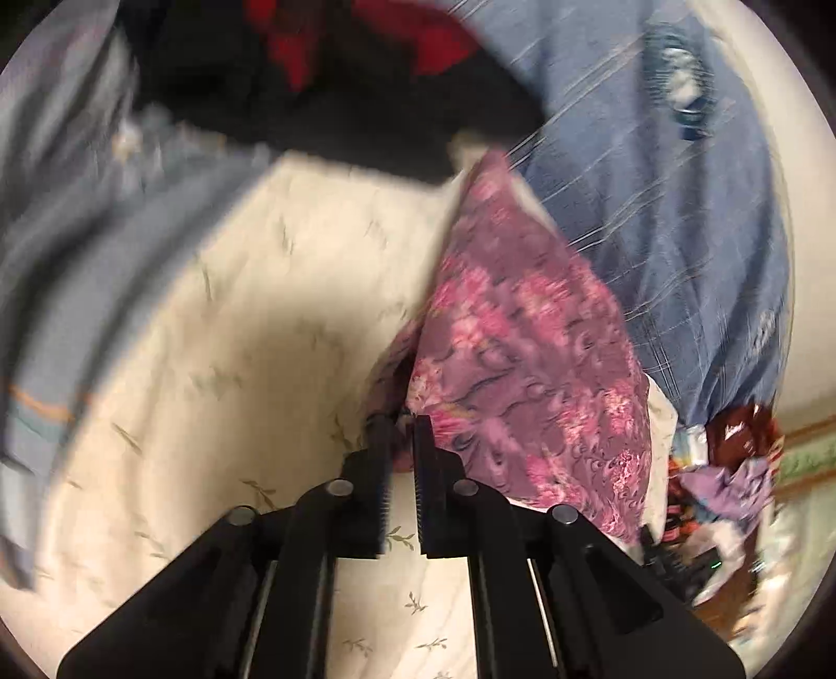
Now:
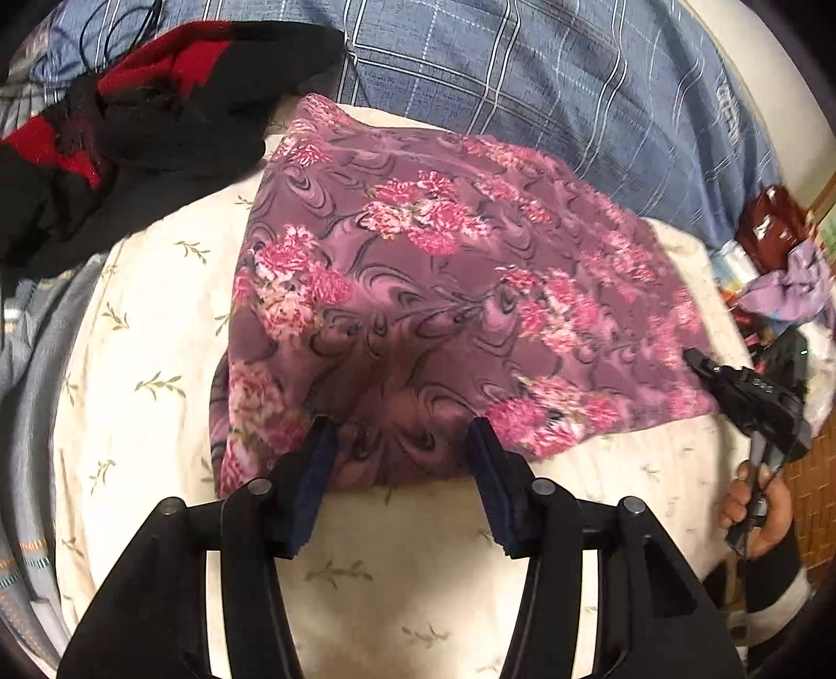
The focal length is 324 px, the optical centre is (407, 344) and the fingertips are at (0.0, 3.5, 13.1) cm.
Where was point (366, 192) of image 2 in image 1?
[521, 273]
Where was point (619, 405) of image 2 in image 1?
[582, 494]
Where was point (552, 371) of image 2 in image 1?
[558, 452]
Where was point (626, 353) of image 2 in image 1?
[595, 464]
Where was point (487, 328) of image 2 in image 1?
[548, 406]
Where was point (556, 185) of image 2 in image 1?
[609, 327]
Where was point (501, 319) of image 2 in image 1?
[556, 405]
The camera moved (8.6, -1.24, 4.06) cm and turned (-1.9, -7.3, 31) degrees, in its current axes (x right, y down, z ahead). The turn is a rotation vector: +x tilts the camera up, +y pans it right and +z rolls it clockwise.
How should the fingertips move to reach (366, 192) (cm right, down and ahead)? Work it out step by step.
Match in image 1: (521, 273)
Lens distortion: small
Corrected for the turn = (521, 273) rotated by (1.9, 7.3, -31) degrees = (509, 196)
Parallax in x = 509 - 366 = 143 px
Pixels from centre = 509 - 407 = 102 px
Depth = (focal length * move right - pixels from centre * move ahead) / parallax = (324 * 8.6 - 102 * 4.06) / 143 = (2786.4 - 414.12) / 143 = 2372.28 / 143 = 16.6 cm
Right of the camera ≈ -2.3 cm
Down from the camera ≈ -8.5 cm
From the fingertips = (right, down, depth) - fingertips = (-2.3, -8.5, 16.6) - (0.0, 3.5, 13.1) = (-2.3, -12.0, 3.5) cm
Would the fingertips close on that exact spot? no
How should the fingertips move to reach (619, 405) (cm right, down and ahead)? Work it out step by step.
Match in image 1: (582, 494)
Lens distortion: too large to triangulate
Depth by eye ≈ 15.9 cm
Right of the camera ≈ 12.6 cm
Down from the camera ≈ 3.6 cm
From the fingertips = (right, down, depth) - fingertips = (12.6, 3.6, 15.9) - (0.0, 3.5, 13.1) = (12.6, 0.1, 2.8) cm
Would the fingertips close on that exact spot? no
